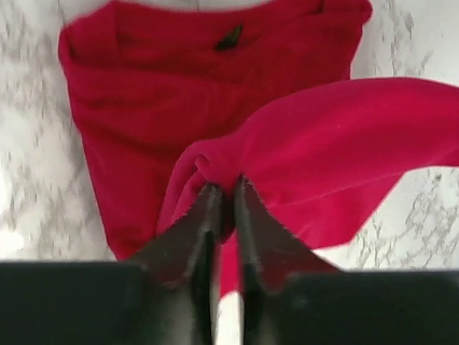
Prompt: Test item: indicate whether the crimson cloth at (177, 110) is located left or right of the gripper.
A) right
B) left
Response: B) left

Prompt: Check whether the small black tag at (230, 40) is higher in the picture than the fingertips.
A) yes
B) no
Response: A) yes

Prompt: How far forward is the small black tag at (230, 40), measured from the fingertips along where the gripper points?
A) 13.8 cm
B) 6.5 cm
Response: A) 13.8 cm

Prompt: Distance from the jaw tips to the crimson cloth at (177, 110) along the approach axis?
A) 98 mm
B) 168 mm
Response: A) 98 mm

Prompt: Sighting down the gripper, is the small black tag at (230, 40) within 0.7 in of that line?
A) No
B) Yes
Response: A) No

